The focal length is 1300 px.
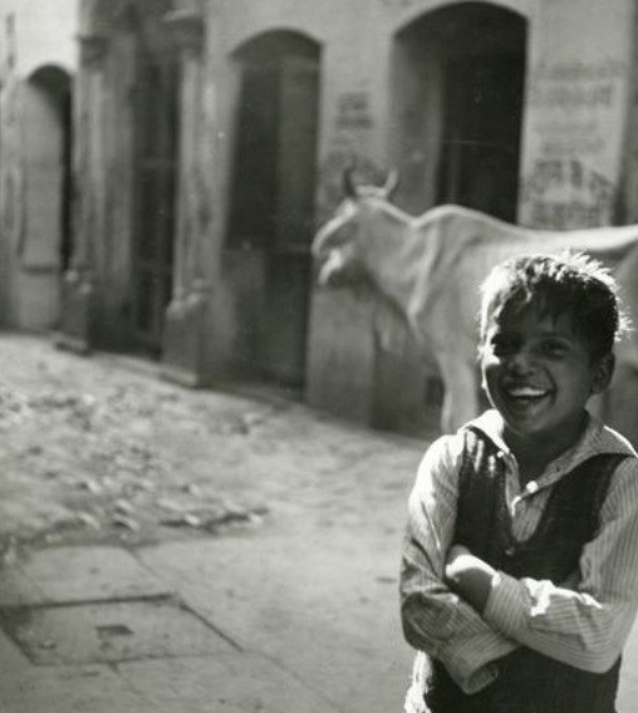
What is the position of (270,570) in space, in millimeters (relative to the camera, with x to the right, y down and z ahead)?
(-199, 884, 5357)

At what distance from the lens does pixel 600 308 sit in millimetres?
2001

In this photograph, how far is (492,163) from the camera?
803 cm

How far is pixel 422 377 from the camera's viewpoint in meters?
8.45

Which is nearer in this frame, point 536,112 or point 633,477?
point 633,477

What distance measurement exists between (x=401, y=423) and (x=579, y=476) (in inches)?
260

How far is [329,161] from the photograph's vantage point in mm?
8795

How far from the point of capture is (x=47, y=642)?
437 cm

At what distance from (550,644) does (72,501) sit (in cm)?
475

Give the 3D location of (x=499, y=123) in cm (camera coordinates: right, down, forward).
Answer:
(112, -144, 800)

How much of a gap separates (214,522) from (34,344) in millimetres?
6754

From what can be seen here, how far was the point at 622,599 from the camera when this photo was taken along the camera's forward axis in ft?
6.27

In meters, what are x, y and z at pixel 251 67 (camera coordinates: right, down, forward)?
(-0.52, -2.25, 10.10)

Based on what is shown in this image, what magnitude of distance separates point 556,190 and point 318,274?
2.51 m

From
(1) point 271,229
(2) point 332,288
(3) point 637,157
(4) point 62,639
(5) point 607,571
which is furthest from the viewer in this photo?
(1) point 271,229

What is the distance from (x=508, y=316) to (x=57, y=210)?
37.8 feet

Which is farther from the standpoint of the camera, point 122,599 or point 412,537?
point 122,599

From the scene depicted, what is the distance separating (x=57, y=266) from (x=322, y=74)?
5.27m

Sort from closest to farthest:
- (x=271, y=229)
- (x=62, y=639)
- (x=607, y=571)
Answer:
(x=607, y=571), (x=62, y=639), (x=271, y=229)

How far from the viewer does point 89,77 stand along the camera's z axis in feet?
39.5

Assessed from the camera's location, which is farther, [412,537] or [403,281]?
[403,281]

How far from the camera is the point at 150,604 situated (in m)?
4.86

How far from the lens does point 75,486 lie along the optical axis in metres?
6.69
